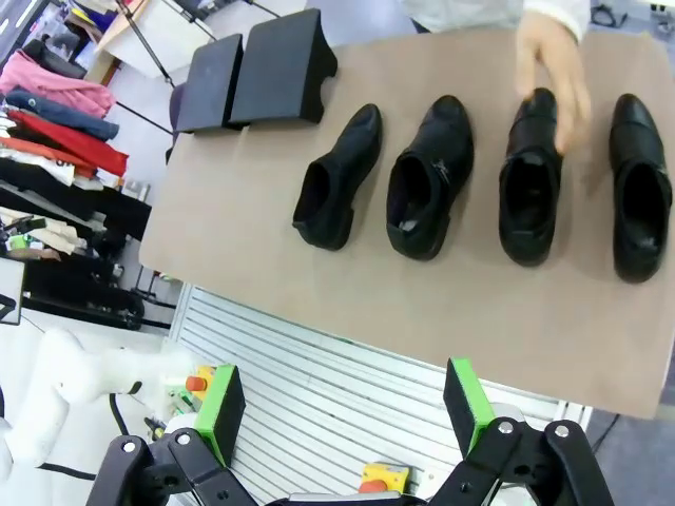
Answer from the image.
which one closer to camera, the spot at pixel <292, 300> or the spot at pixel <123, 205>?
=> The spot at pixel <292, 300>
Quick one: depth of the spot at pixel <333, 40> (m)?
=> 2.10 m
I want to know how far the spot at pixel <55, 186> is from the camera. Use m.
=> 1.53 m
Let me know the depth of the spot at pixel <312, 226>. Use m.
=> 0.57 m
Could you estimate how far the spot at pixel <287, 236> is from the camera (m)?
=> 0.71 m
